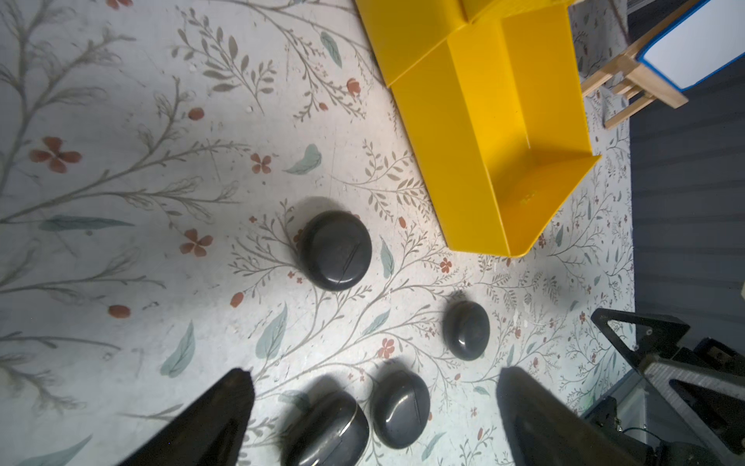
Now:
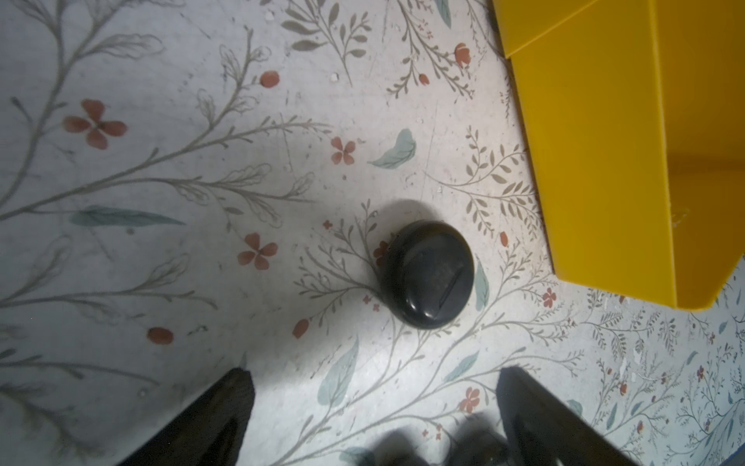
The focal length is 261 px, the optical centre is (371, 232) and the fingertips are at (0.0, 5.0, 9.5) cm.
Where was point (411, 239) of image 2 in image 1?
[318, 224]
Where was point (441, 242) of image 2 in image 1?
[341, 224]
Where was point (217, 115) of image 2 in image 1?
[155, 143]
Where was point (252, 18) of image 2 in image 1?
[178, 70]
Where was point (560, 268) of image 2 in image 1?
[449, 241]
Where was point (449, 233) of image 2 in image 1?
[348, 218]
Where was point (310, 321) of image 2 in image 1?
[244, 294]
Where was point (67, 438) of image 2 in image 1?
[45, 395]
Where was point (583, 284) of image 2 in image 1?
[470, 252]
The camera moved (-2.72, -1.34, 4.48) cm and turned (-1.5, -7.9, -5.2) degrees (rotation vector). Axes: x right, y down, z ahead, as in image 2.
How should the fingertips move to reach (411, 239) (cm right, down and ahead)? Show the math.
In image 1: (318, 224)
Lens distortion: small
Without the rotation = (318, 224) rotated by (1.5, 7.9, 5.2) degrees = (356, 214)
Shift in x = 356 - 411 = -55 px
Pixels from centre = 356 - 371 = -15 px
Depth = (focal length × move right - pixels from centre × move ahead) / shift = (261 × (-2.72) - (-15) × 4.48) / (-55) = (-709.92 - (-67.2)) / (-55) = -642.72 / (-55) = 11.7 cm
Right of the camera = (x - centre x) × depth / focal length = (411 - 371) × 11.7 / 261 = 1.8 cm
Down from the camera = (y - centre y) × depth / focal length = (239 - 232) × 11.7 / 261 = 0.3 cm
Offset = (right, down, depth) - fingertips = (1.8, 0.3, 11.7) - (0.0, 5.0, 9.5) = (1.8, -4.7, 2.2) cm
Would the fingertips close on that exact spot? no
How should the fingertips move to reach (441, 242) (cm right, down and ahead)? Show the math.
In image 1: (341, 224)
Lens distortion: small
Without the rotation = (341, 224) rotated by (1.5, 7.9, 5.2) degrees = (378, 216)
Shift in x = 378 - 441 = -63 px
Pixels from centre = 378 - 371 = 7 px
Depth = (focal length × move right - pixels from centre × move ahead) / shift = (261 × (-2.72) - 7 × 4.48) / (-63) = (-709.92 - 31.36) / (-63) = -741.28 / (-63) = 11.8 cm
Right of the camera = (x - centre x) × depth / focal length = (441 - 371) × 11.8 / 261 = 3.2 cm
Down from the camera = (y - centre y) × depth / focal length = (242 - 232) × 11.8 / 261 = 0.5 cm
Offset = (right, down, depth) - fingertips = (3.2, 0.5, 11.8) - (0.0, 5.0, 9.5) = (3.2, -4.5, 2.3) cm
Would the fingertips close on that exact spot? no
